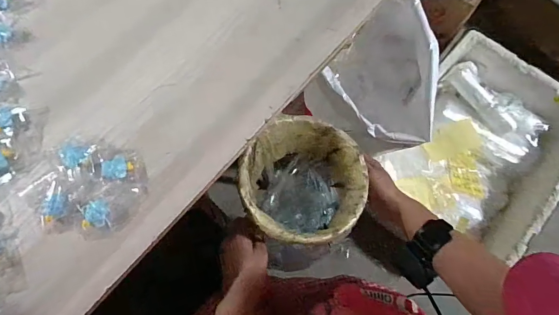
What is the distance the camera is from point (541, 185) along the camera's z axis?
3.580ft

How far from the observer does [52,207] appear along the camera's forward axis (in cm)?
44.3

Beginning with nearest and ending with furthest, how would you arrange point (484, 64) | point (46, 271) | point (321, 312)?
point (46, 271), point (321, 312), point (484, 64)

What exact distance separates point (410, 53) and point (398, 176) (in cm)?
34.4

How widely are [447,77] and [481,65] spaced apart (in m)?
0.096

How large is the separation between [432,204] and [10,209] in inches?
37.76

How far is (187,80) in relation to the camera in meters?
0.531

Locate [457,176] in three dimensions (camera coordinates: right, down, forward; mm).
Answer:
(510, 55, 1053)

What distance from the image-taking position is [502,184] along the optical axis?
3.641 ft

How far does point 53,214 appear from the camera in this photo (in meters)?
0.443

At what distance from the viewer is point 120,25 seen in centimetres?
56.2

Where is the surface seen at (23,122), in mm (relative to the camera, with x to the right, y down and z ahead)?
(-340, -47, 489)

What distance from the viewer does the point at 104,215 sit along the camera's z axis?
1.464 ft

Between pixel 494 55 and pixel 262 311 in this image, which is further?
pixel 494 55

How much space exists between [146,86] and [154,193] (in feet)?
0.531

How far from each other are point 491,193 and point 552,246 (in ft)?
1.359

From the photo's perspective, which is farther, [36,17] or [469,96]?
[469,96]

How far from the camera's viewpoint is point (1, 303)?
42.9cm

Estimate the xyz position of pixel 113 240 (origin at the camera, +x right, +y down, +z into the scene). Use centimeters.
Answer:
(-20.7, 10.4, 46.0)

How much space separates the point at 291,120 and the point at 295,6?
6.73 inches

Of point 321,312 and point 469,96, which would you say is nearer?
point 321,312

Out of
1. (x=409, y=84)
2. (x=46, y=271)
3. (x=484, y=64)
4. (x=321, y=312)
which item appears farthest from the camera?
(x=484, y=64)

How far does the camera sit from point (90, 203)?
445 millimetres
